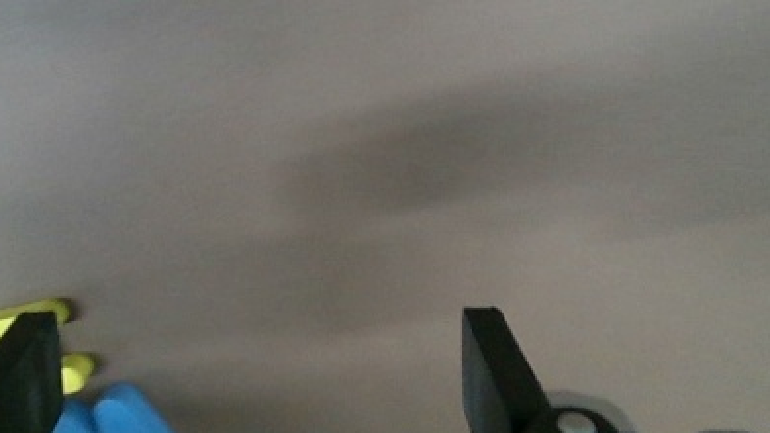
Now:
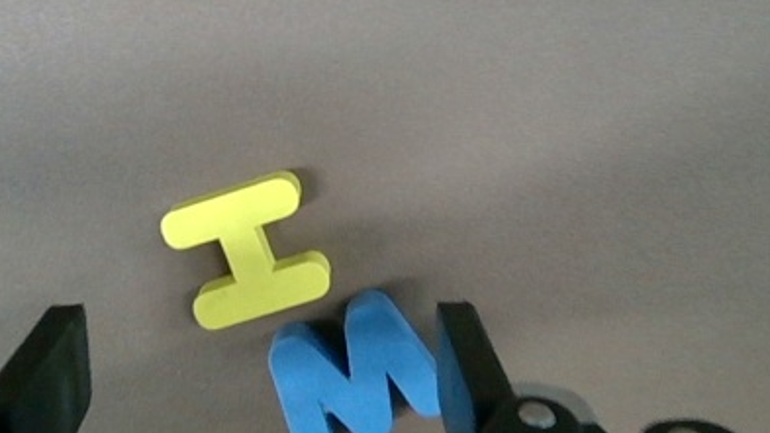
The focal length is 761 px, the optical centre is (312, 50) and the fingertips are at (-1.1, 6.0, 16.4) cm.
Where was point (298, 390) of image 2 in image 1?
out of view
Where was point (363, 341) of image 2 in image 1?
[111, 422]
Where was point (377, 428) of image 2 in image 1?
out of view
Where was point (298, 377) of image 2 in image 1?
out of view
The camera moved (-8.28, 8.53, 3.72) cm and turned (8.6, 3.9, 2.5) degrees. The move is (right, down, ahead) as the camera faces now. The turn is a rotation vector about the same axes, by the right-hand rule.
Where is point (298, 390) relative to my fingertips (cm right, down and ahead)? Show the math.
In image 1: out of view, so can't triangulate
Estimated depth ≈ 17.2 cm
Right of the camera = (x - centre x) × depth / focal length = (298 - 312) × 17.2 / 761 = -0.3 cm
Down from the camera = (y - centre y) × depth / focal length = (390 - 50) × 17.2 / 761 = 7.7 cm
From the fingertips = (right, down, depth) - fingertips = (-0.3, 7.7, 17.2) - (-1.1, 6.0, 16.4) = (0.8, 1.7, 0.8) cm
Between the fingers? no
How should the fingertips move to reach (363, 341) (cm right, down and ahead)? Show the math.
In image 1: (111, 422)
Lens distortion: small
Without the rotation = (111, 422) rotated by (-8.6, -3.9, -2.5) degrees = (54, 597)
Disparity in x = 54 - 363 = -309 px
Pixels from centre = 54 - 312 = -258 px
Depth = (focal length × move right - pixels from centre × move ahead) / disparity = (761 × (-8.28) - (-258) × 3.72) / (-309) = (-6301.08 - (-959.76)) / (-309) = -5341.32 / (-309) = 17.3 cm
Right of the camera = (x - centre x) × depth / focal length = (363 - 312) × 17.3 / 761 = 1.2 cm
Down from the camera = (y - centre y) × depth / focal length = (341 - 50) × 17.3 / 761 = 6.6 cm
From the fingertips = (right, down, depth) - fingertips = (1.2, 6.6, 17.3) - (-1.1, 6.0, 16.4) = (2.3, 0.6, 0.9) cm
Between the fingers? maybe
